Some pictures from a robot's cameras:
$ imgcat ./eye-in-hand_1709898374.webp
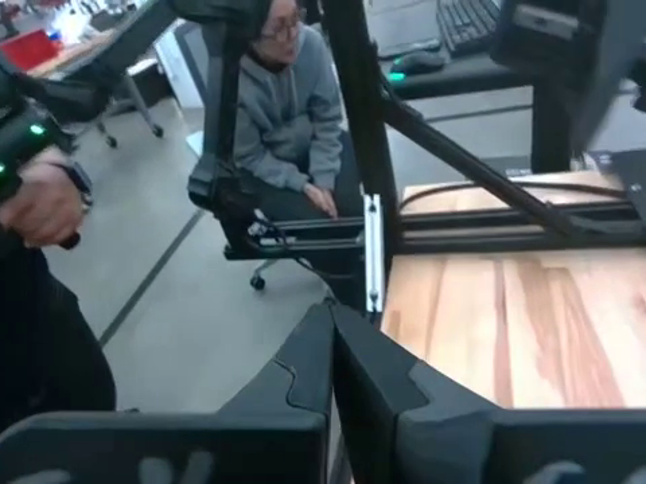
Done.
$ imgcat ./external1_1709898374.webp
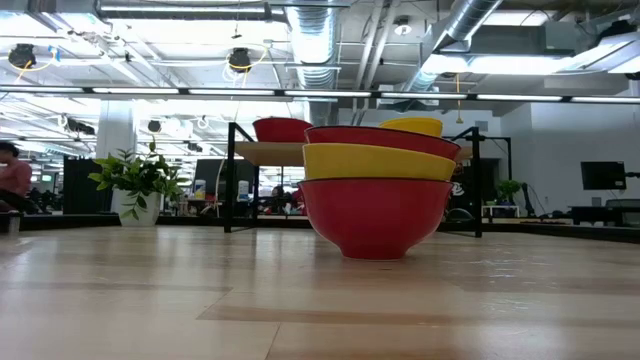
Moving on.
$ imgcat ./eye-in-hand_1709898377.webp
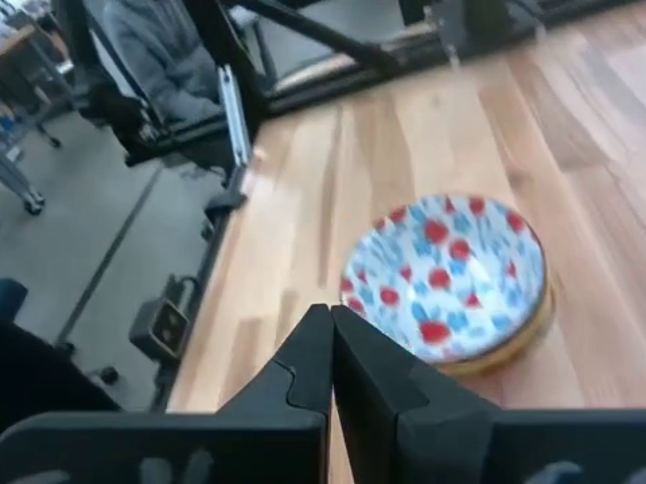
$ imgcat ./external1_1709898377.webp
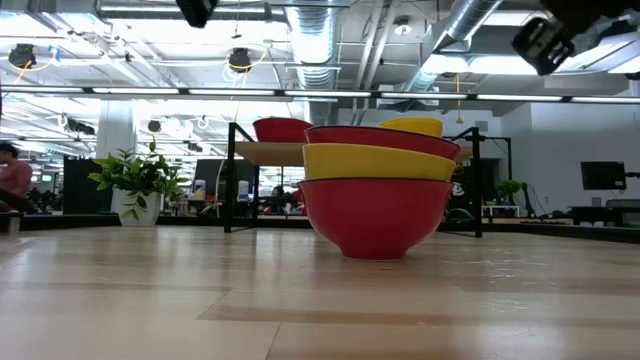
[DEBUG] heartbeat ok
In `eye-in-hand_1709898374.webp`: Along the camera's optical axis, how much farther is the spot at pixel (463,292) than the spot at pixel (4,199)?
Roughly 7.3 in
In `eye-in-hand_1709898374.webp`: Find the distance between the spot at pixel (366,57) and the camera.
Roughly 18.7 in
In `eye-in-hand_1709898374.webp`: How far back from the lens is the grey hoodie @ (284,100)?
Roughly 42.8 in
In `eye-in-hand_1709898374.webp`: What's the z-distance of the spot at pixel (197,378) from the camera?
Roughly 64.2 in
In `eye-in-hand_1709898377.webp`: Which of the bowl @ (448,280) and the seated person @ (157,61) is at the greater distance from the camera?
The seated person
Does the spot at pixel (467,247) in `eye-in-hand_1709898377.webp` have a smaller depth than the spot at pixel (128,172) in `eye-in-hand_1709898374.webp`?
Yes
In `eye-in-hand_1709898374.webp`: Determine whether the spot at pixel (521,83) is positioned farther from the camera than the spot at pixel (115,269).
No
